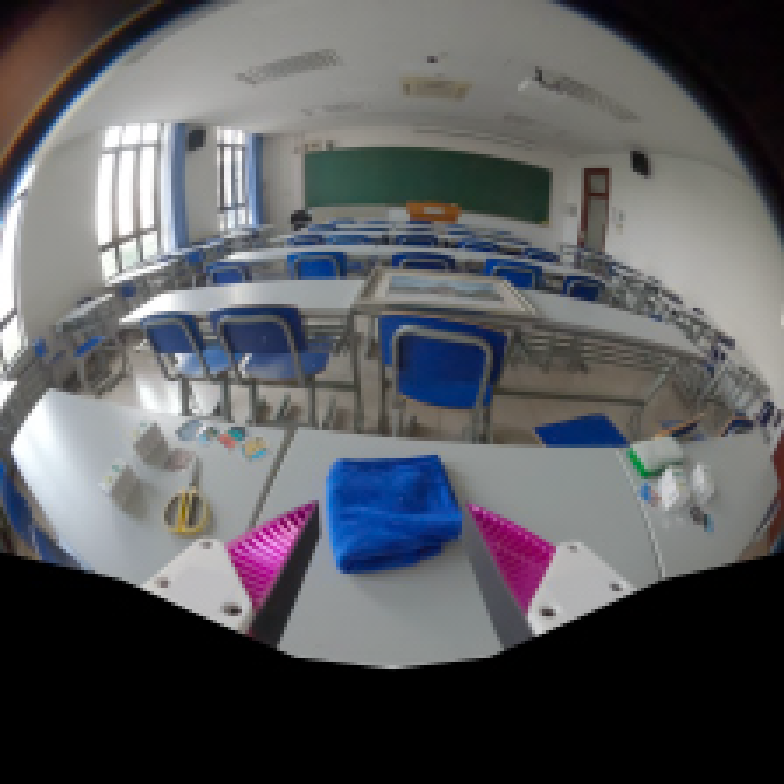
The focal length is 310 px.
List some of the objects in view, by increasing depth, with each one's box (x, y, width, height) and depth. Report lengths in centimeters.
1. blue towel: [326, 455, 136, 119]; 34.9 cm
2. yellow scissors: [164, 455, 46, 81]; 35.1 cm
3. small white box: [133, 420, 31, 38]; 42.6 cm
4. blue chair: [378, 315, 130, 126]; 93.9 cm
5. blue chair: [536, 413, 94, 35]; 99.5 cm
6. blue chair: [140, 312, 91, 108]; 104.1 cm
7. blue chair: [210, 304, 122, 123]; 104.6 cm
8. blue chair: [392, 252, 63, 21]; 167.3 cm
9. blue chair: [564, 276, 42, 25]; 168.7 cm
10. blue chair: [206, 262, 46, 25]; 170.0 cm
11. blue chair: [483, 259, 59, 31]; 170.3 cm
12. blue chair: [287, 252, 59, 28]; 179.0 cm
13. blue curtain: [245, 133, 17, 91]; 484.9 cm
14. green chalkboard: [304, 147, 249, 77]; 541.5 cm

